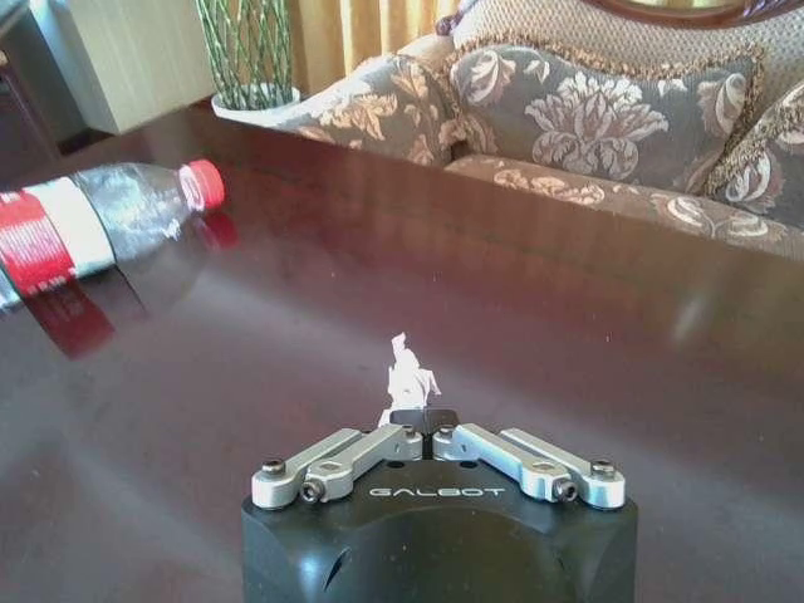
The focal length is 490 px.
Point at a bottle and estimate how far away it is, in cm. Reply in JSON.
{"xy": [82, 222], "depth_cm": 29.3}
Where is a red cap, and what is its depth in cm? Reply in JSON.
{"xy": [202, 181], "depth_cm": 35.2}
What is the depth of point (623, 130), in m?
1.127
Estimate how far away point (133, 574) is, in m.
0.193
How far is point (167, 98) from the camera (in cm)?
236.6
